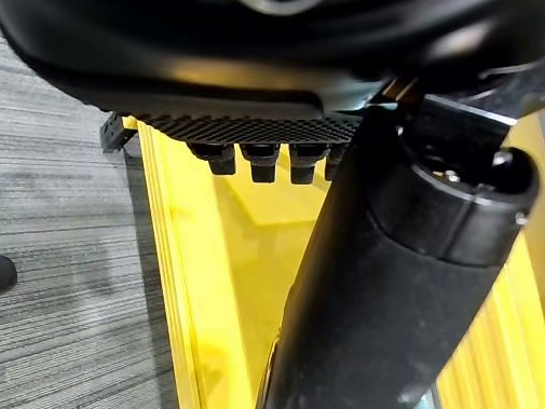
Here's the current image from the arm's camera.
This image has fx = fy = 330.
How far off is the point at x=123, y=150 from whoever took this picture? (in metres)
0.681 metres.

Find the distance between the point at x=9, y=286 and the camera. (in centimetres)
53.0 centimetres.

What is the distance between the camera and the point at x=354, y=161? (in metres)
0.081 metres.

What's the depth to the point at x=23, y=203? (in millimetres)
565 millimetres.

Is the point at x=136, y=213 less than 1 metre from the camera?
Yes.

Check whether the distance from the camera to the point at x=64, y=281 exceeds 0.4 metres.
Yes.

